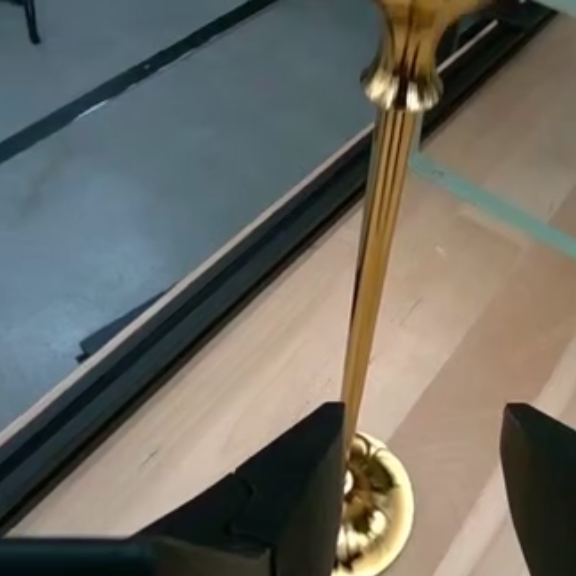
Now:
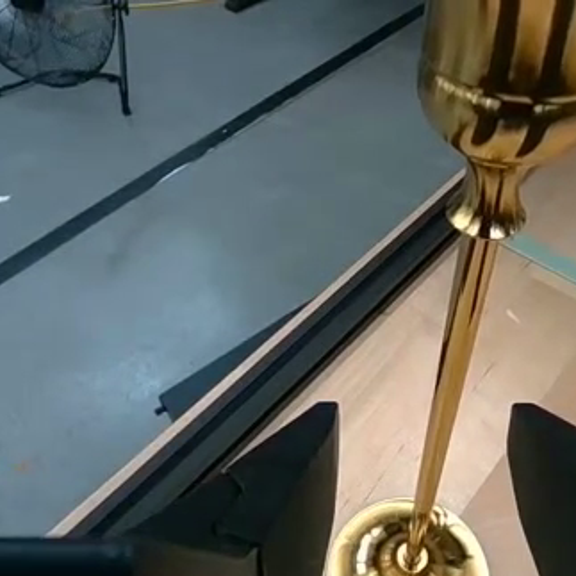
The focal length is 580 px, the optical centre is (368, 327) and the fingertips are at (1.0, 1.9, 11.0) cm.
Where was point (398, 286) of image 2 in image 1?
[327, 218]
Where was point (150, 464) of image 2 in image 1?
[50, 410]
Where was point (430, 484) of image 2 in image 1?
[351, 408]
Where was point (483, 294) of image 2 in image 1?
[399, 188]
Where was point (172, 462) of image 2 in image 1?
[75, 408]
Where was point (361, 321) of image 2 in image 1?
[287, 254]
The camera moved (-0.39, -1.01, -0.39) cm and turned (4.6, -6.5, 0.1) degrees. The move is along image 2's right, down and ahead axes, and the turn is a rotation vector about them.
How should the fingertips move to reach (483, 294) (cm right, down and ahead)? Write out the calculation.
Same point in image 1: (399, 188)
Lens distortion: small
Without the rotation = (399, 188) rotated by (-4.6, 6.5, -0.1) degrees = (464, 235)
Parallax in y = 235 - 294 = -59 px
Pixels from centre = 235 - 327 = -92 px
Depth = (focal length * move down - pixels from centre * move ahead) / parallax = (580 * (-1.01) - (-92) * (-0.39)) / (-59) = (-585.8 - 35.88) / (-59) = -621.68 / (-59) = 10.5 cm
Right of the camera = (x - centre x) * depth / focal length = (483 - 368) * 10.5 / 580 = 2.1 cm
Down from the camera = (y - centre y) * depth / focal length = (294 - 327) * 10.5 / 580 = -0.6 cm
Offset = (right, down, depth) - fingertips = (2.1, -0.6, 10.5) - (1.0, 1.9, 11.0) = (1.1, -2.5, -0.5) cm
Between the fingers? no
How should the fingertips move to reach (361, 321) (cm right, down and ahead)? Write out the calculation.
Same point in image 1: (287, 254)
Lens distortion: small
Without the rotation = (287, 254) rotated by (-4.6, 6.5, -0.1) degrees = (354, 302)
Parallax in y = 302 - 321 = -19 px
Pixels from centre = 302 - 327 = -25 px
Depth = (focal length * move down - pixels from centre * move ahead) / parallax = (580 * (-1.01) - (-25) * (-0.39)) / (-19) = (-585.8 - 9.75) / (-19) = -595.55 / (-19) = 31.3 cm
Right of the camera = (x - centre x) * depth / focal length = (361 - 368) * 31.3 / 580 = -0.4 cm
Down from the camera = (y - centre y) * depth / focal length = (321 - 327) * 31.3 / 580 = -0.3 cm
Offset = (right, down, depth) - fingertips = (-0.4, -0.3, 31.3) - (1.0, 1.9, 11.0) = (-1.4, -2.2, 20.3) cm
Between the fingers? no
